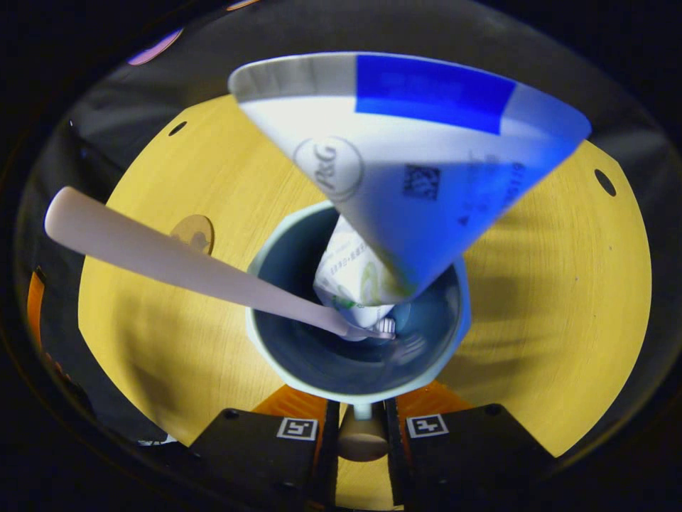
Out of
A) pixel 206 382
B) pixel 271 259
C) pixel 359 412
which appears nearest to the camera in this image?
pixel 359 412

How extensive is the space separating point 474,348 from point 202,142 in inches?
17.95

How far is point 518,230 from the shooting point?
0.153 meters

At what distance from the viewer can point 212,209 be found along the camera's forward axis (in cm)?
22.3

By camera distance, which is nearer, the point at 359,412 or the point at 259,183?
the point at 359,412

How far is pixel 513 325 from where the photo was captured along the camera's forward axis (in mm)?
135

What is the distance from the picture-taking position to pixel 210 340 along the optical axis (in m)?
0.182

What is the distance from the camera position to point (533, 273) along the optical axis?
0.141 m

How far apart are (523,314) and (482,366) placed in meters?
0.059

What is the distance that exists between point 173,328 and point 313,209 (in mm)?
237

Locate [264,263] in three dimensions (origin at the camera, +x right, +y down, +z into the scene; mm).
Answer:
(-34, 4, 96)

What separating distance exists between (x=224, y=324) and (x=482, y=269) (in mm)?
229

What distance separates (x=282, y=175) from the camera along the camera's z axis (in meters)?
0.213

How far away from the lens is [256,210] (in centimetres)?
20.9

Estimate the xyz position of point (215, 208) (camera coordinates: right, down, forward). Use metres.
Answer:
(-0.141, -0.061, 0.222)

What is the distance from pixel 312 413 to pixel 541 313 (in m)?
0.193

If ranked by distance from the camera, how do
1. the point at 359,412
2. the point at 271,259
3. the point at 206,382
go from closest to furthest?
the point at 359,412, the point at 271,259, the point at 206,382

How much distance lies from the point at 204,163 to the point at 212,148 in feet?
0.108

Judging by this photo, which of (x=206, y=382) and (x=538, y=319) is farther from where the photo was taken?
(x=206, y=382)

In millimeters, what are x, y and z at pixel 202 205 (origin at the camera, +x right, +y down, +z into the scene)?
(-165, -69, 229)

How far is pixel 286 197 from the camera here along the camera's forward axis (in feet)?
0.674

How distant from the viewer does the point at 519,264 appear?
5.75 inches
